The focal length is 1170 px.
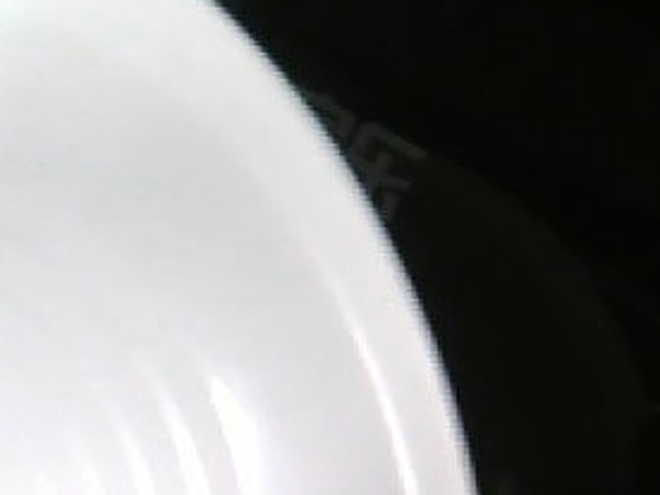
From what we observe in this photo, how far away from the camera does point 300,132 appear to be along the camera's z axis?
13.3 centimetres

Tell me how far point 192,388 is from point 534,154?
79 mm

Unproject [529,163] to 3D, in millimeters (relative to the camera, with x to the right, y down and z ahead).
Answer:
(33, -14, 194)

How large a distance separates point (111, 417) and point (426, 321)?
6.8 centimetres

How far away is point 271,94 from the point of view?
0.135 meters

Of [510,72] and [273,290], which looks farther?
[510,72]

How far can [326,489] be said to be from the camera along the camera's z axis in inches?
5.15

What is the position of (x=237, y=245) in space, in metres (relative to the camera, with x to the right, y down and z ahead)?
(-0.011, 0.000, 0.138)

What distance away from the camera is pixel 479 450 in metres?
0.194

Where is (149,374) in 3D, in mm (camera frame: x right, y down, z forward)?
(-21, 15, 143)

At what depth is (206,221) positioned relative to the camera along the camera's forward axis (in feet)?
0.459

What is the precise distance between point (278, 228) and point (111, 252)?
23 mm

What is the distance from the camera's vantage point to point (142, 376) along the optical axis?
144mm

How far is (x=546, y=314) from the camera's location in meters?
0.191

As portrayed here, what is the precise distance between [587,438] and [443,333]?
29 millimetres

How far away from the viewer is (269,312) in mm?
136

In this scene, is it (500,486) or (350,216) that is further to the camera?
(500,486)

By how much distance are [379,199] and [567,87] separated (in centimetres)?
3.7

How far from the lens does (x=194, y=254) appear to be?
0.462 ft

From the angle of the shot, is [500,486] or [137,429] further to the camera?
[500,486]

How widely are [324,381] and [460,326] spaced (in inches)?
2.64
